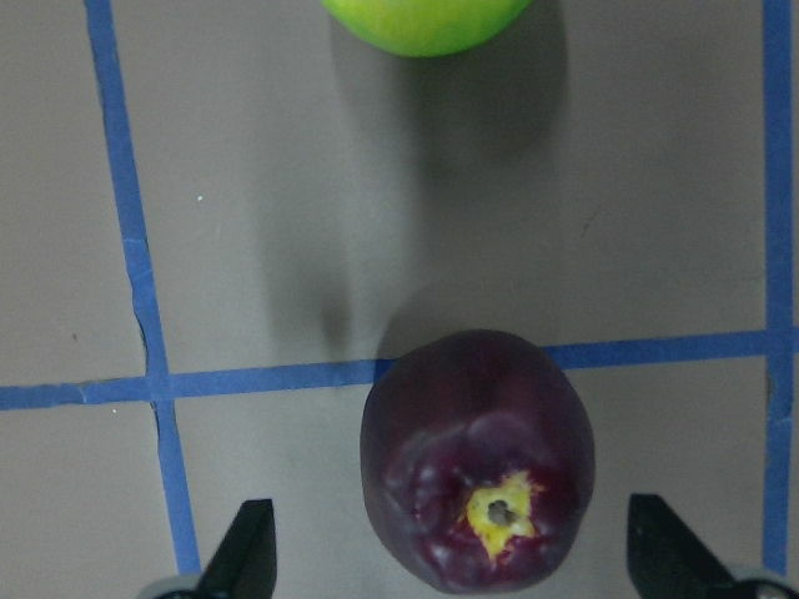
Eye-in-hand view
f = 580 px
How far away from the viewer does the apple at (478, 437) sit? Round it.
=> 15 centimetres
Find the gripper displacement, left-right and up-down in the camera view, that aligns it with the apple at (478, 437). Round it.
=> 1 centimetre to the right, then 2 centimetres up
